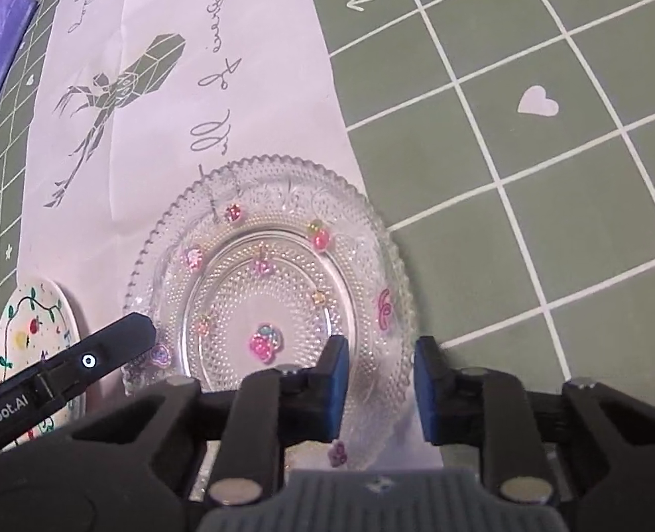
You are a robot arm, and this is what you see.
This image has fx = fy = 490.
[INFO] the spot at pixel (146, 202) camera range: 0.265 m
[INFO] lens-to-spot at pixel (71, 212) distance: 0.311 m
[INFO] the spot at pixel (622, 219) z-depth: 0.144 m
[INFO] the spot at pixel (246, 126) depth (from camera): 0.237 m
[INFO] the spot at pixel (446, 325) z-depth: 0.169 m
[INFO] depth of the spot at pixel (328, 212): 0.202 m
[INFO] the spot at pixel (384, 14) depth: 0.210 m
